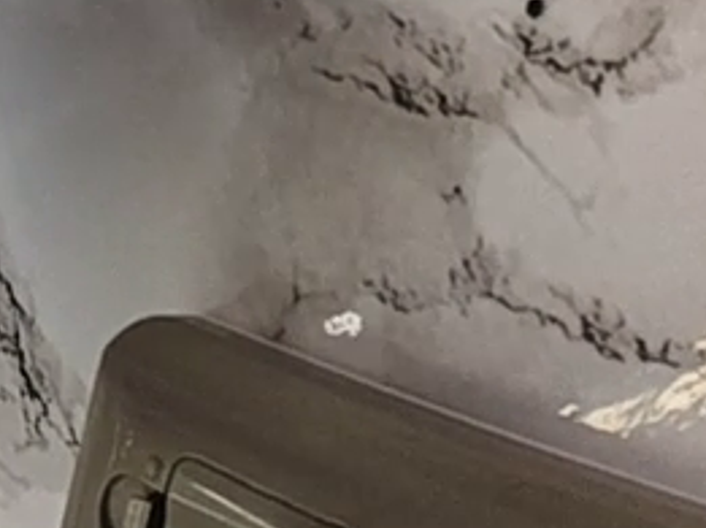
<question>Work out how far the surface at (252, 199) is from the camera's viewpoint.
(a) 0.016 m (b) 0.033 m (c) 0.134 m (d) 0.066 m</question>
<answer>(c)</answer>
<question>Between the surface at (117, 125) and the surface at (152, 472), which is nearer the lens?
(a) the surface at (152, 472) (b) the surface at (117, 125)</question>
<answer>(a)</answer>
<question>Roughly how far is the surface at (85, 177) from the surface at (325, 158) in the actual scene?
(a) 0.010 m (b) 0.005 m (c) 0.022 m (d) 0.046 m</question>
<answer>(d)</answer>
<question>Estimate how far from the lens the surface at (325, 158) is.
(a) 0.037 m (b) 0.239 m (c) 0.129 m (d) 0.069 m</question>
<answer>(c)</answer>
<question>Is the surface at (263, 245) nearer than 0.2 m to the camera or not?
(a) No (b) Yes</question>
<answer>(b)</answer>
